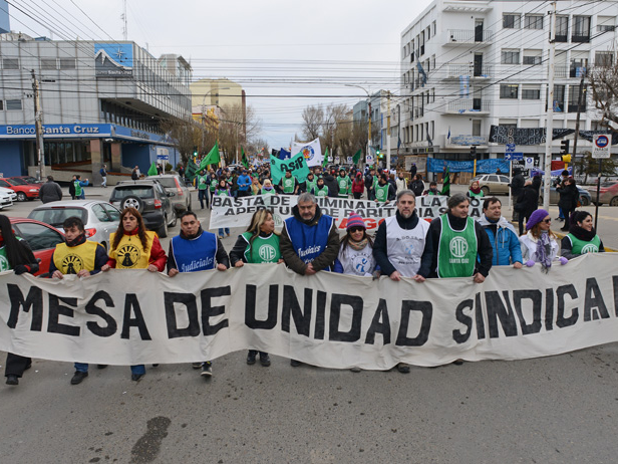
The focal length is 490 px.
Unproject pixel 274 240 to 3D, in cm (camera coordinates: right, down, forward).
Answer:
(-37, 9, 524)

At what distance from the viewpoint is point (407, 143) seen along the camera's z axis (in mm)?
64747

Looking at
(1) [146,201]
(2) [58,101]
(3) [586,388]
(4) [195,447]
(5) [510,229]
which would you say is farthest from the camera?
(2) [58,101]

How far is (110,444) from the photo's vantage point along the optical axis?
3.69m

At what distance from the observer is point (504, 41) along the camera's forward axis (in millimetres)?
50053

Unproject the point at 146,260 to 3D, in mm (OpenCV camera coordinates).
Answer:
(-1661, 294, 5078)

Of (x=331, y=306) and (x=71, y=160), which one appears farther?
(x=71, y=160)

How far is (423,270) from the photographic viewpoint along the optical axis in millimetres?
4962

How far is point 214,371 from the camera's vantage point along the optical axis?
5005 mm

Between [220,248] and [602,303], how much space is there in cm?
420

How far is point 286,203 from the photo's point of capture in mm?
12657

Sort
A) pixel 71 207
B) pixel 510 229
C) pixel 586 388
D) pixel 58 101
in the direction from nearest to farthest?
pixel 586 388
pixel 510 229
pixel 71 207
pixel 58 101

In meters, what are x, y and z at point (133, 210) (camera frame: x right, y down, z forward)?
(-1.76, -0.22, 4.98)

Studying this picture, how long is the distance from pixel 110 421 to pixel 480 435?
2.93 m

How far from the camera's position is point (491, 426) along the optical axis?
3795 mm

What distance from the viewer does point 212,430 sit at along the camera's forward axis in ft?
12.6

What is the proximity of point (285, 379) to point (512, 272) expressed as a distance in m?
2.60

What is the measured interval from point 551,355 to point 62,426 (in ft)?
15.3

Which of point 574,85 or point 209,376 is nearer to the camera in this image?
point 209,376

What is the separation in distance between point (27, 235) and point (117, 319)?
291 cm

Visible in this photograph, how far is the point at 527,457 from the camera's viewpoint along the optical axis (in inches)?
133

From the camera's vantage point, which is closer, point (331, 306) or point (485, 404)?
point (485, 404)

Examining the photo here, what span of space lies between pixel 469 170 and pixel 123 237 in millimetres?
45541
